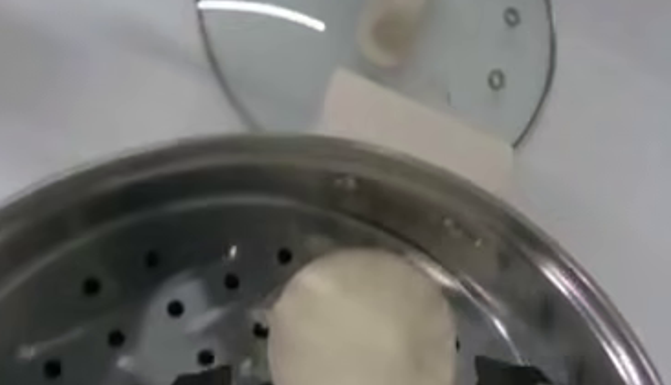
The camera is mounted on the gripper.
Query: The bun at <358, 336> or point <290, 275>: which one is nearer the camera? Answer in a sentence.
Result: The nearer one is the bun at <358, 336>.
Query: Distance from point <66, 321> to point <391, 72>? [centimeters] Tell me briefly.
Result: About 30.2 cm, straight-line.
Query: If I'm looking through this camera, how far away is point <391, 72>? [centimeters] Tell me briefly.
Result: Approximately 45.1 cm.
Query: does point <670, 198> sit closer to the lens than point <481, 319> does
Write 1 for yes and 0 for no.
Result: 0
